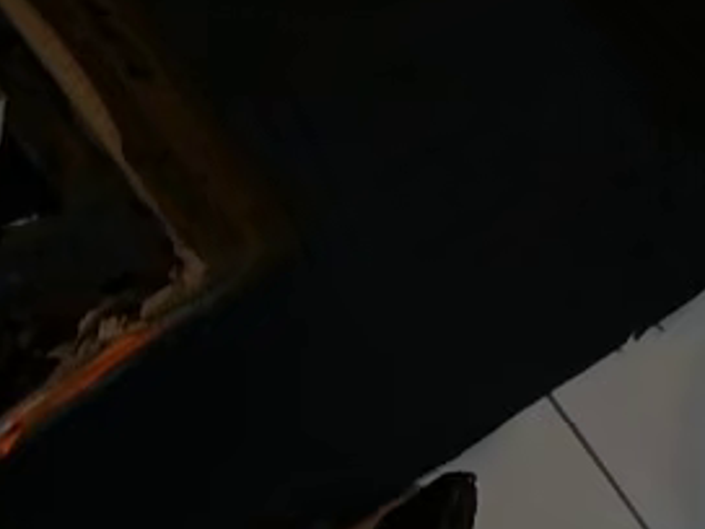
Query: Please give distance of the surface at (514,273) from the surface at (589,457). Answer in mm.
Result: 116
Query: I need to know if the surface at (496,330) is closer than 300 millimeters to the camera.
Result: no
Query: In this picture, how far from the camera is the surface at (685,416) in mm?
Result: 583
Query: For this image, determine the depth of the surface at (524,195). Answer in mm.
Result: 587
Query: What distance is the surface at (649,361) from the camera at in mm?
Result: 584
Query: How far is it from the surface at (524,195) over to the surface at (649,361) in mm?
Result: 116
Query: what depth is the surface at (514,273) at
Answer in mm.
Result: 595
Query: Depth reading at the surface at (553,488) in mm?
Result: 606
